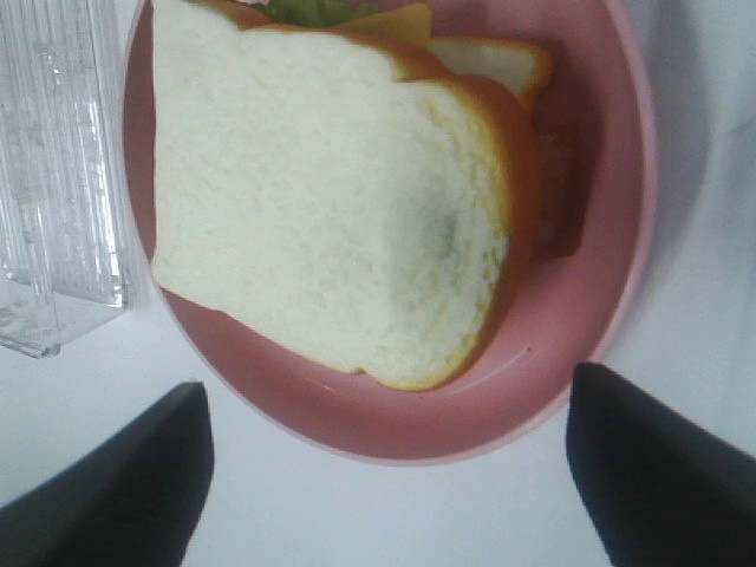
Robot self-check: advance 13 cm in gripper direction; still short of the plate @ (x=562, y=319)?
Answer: no
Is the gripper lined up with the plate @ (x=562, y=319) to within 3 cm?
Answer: no
